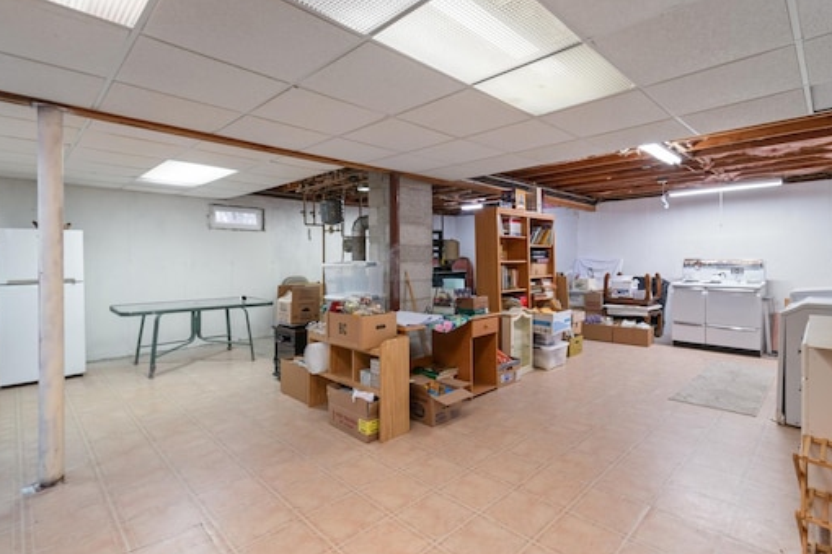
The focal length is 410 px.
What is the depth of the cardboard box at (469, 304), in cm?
435.9
